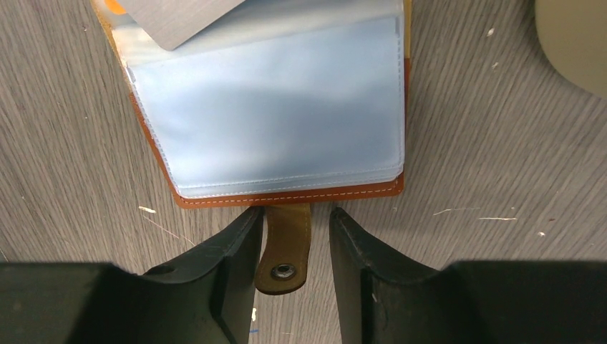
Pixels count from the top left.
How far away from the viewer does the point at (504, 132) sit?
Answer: About 12.1 cm
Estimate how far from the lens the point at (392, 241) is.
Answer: About 15.7 cm
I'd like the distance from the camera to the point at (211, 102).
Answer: About 10.9 cm
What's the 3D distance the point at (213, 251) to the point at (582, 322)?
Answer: About 7.9 cm
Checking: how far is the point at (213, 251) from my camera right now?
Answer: About 8.9 cm
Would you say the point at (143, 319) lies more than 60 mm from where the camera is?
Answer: No
